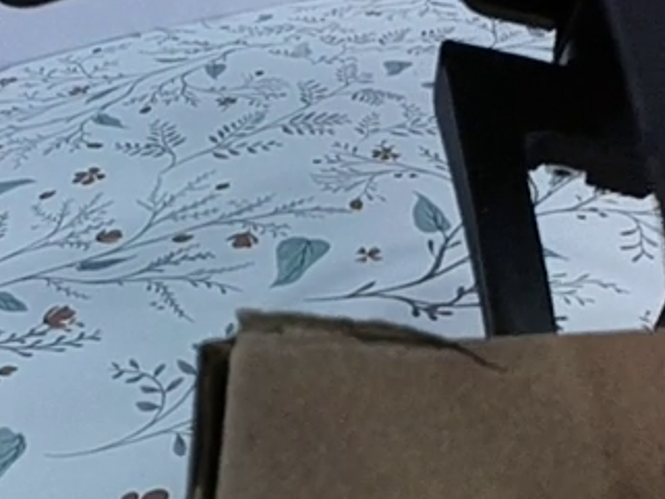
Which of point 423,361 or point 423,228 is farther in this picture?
point 423,228

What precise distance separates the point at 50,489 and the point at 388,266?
0.142 m

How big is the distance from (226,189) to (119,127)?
10.5 centimetres

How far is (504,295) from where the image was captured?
0.102 metres

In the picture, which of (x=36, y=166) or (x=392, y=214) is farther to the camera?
(x=36, y=166)

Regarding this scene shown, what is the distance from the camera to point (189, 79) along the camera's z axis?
436 mm

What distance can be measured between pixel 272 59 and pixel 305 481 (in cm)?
43.9

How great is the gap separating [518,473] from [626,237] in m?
0.246

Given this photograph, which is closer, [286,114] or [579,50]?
[579,50]

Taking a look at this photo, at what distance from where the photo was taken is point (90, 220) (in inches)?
11.35

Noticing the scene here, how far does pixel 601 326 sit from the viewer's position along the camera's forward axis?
22.7cm

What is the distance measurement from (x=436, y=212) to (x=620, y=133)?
18.3cm

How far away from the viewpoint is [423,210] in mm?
293

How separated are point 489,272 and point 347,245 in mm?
169

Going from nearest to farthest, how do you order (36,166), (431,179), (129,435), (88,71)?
1. (129,435)
2. (431,179)
3. (36,166)
4. (88,71)

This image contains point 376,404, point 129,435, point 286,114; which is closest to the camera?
point 376,404

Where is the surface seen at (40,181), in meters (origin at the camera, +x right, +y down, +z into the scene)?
(-0.141, -0.033, 0.322)

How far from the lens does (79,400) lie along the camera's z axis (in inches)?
7.83

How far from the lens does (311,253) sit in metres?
0.266

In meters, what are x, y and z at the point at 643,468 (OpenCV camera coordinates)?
(0.026, 0.018, 0.054)

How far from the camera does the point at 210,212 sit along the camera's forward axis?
11.55 inches

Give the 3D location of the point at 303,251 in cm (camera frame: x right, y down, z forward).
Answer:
(-1.1, 0.1, 26.8)

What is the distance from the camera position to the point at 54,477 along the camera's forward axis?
0.174 meters
